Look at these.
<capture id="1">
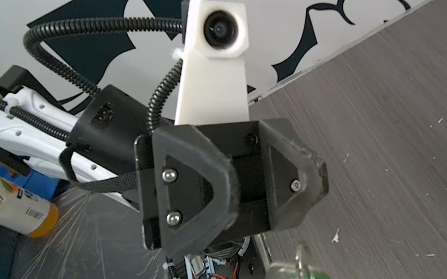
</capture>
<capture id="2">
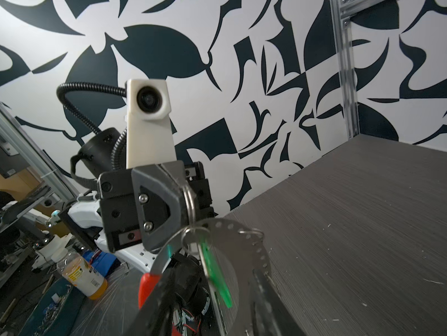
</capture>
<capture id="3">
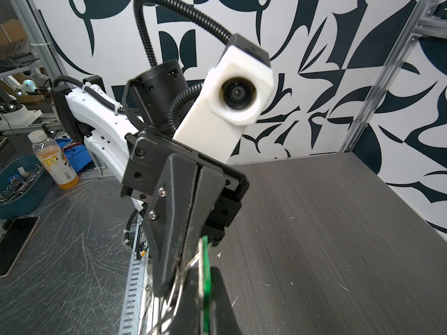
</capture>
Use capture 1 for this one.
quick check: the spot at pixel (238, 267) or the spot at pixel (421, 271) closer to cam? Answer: Comparing the spot at pixel (238, 267) and the spot at pixel (421, 271), the smaller distance from the camera belongs to the spot at pixel (421, 271).
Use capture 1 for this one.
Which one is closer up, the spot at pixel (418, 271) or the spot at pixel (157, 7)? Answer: Of the spot at pixel (157, 7) and the spot at pixel (418, 271), the one nearer the lens is the spot at pixel (418, 271).
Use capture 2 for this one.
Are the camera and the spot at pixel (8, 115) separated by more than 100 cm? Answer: no
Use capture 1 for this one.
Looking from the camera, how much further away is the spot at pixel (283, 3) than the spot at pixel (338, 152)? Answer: Subtracting the depth of the spot at pixel (338, 152) from that of the spot at pixel (283, 3) gives 10.1 cm.
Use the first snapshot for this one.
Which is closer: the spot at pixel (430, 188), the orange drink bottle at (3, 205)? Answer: Weighing the spot at pixel (430, 188) against the orange drink bottle at (3, 205) for camera distance, the nearer is the spot at pixel (430, 188).
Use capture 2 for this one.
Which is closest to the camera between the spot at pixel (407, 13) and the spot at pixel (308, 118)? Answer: Of the spot at pixel (407, 13) and the spot at pixel (308, 118), the camera is closer to the spot at pixel (407, 13).
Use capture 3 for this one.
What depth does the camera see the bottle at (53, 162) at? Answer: Seen from the camera, the bottle at (53, 162) lies at a depth of 53.5 cm.
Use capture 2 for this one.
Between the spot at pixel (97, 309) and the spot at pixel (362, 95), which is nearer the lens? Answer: Looking at the spot at pixel (362, 95) and the spot at pixel (97, 309), the camera sits closer to the spot at pixel (97, 309).
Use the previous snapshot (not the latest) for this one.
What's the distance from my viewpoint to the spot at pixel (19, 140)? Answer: The distance from the camera to the spot at pixel (19, 140) is 48.3 cm.
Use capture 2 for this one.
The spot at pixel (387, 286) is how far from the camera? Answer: The spot at pixel (387, 286) lies at roughly 35.8 cm from the camera.
